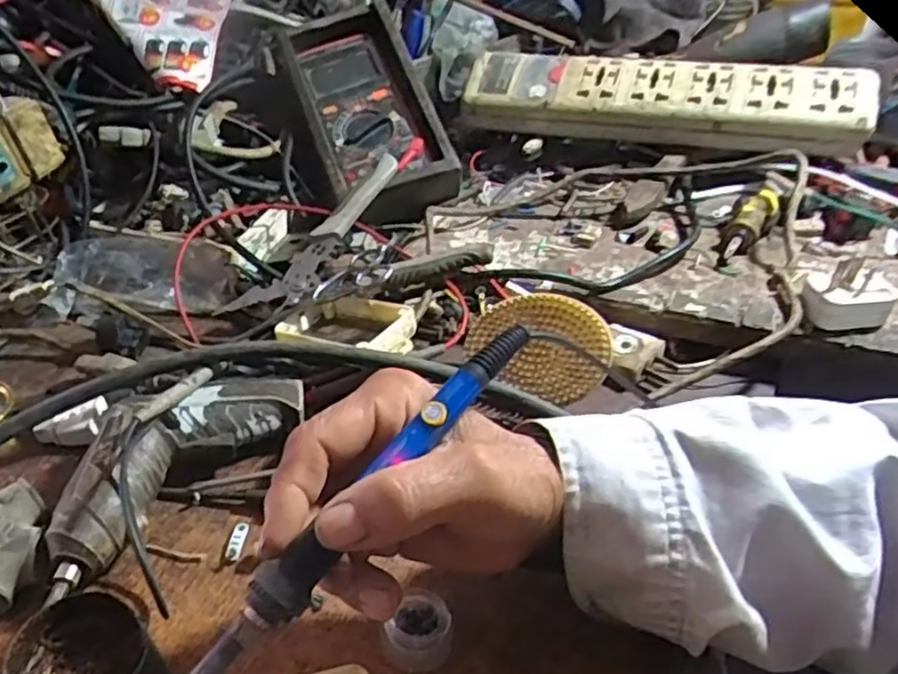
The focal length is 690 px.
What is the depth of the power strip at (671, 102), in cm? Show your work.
Edges: (463, 94), (879, 112)
Actual span ≈ 39.4 cm
Span in pixels = sqrt((879 - 463)^2 + (112 - 94)^2) = 416 px
Depth = focal length * actual span / span in pixels = 690 * 39.4 / 416 = 65.4 cm
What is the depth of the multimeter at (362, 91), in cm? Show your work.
Edges: (311, 21), (404, 223)
Actual span ≈ 19.9 cm
Span in pixels = sqrt((404 - 311)^2 + (223 - 21)^2) = 222 px
Depth = focal length * actual span / span in pixels = 690 * 19.9 / 222 = 61.9 cm
